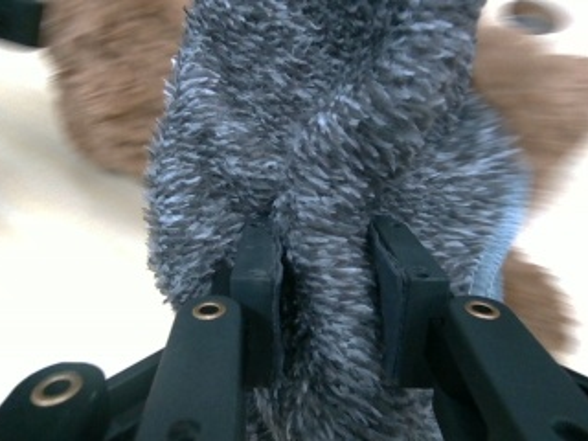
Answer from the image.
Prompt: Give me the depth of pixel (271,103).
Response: About 10.2 centimeters.

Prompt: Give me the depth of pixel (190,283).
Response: About 10.0 centimeters.

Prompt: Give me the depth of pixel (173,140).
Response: About 10.4 centimeters.

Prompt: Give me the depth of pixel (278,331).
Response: About 8.2 centimeters.

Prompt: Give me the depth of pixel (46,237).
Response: About 24.2 centimeters.

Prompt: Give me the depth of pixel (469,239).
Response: About 10.6 centimeters.

